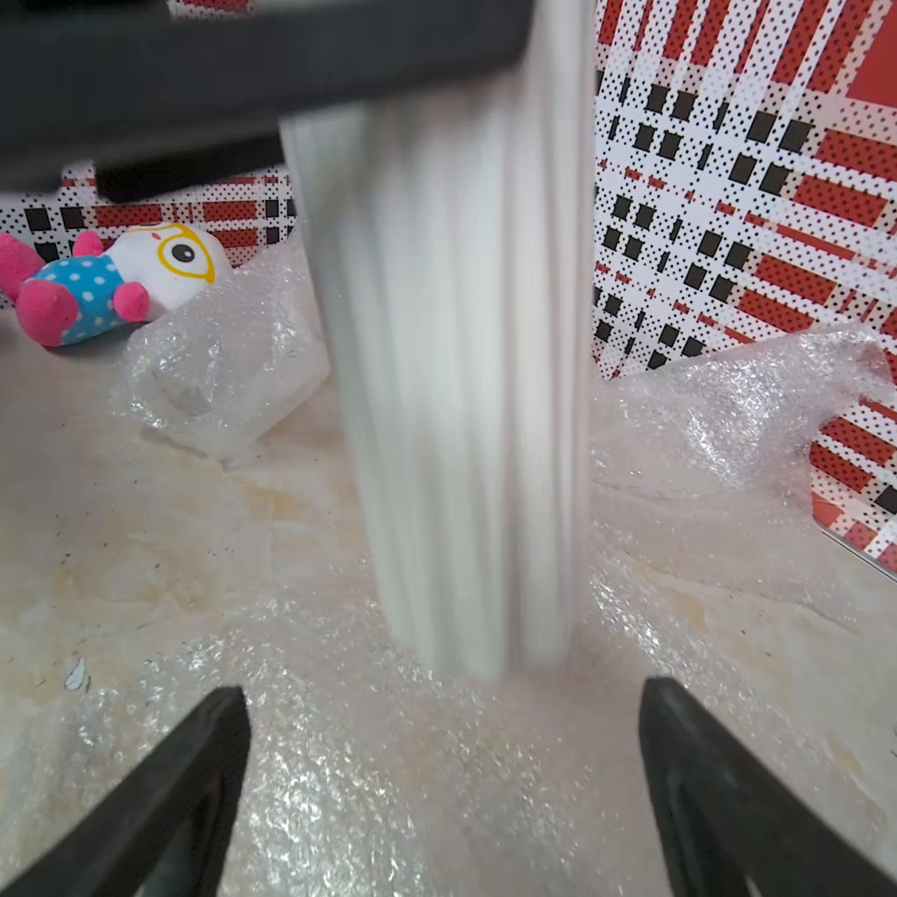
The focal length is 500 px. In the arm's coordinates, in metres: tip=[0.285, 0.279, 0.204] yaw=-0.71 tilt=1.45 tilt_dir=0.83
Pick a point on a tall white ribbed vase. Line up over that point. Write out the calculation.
Tall white ribbed vase: at (480, 328)
Where the gripper would land: below the image
Error right in the image ≈ -0.005 m
Error up in the image ≈ 0.037 m
Image right, in the arm's axes = (cos(yaw), sin(yaw)) = (cos(-0.71), sin(-0.71)) = (0.758, -0.652)
Image up, in the arm's axes = (-sin(yaw), cos(yaw)) = (0.652, 0.758)
Move = error right * image right + error up * image up = -0.005 * (0.758, -0.652) + 0.037 * (0.652, 0.758) = (0.020, 0.031) m
Goal = tip + move = (0.285, 0.279) + (0.020, 0.031) = (0.305, 0.310) m
Distance to move = sqrt(0.020^2 + 0.031^2) = 0.037 m
Lined up before the move (within 0.02 m)? 0.037 >= 0.02, so no
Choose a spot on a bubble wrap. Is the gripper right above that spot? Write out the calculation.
Bubble wrap: at (226, 362)
Where the gripper would land: below the image
Error right in the image ≈ -0.145 m
Error up in the image ≈ 0.290 m
Image right, in the arm's axes = (cos(yaw), sin(yaw)) = (cos(-0.71), sin(-0.71)) = (0.758, -0.652)
Image up, in the arm's axes = (-sin(yaw), cos(yaw)) = (0.652, 0.758)
Move = error right * image right + error up * image up = -0.145 * (0.758, -0.652) + 0.290 * (0.652, 0.758) = (0.079, 0.314) m
Goal = tip + move = (0.285, 0.279) + (0.079, 0.314) = (0.364, 0.593) m
Distance to move = sqrt(0.079^2 + 0.314^2) = 0.324 m
Lined up (within 0.02 m)? 0.324 >= 0.02, so no
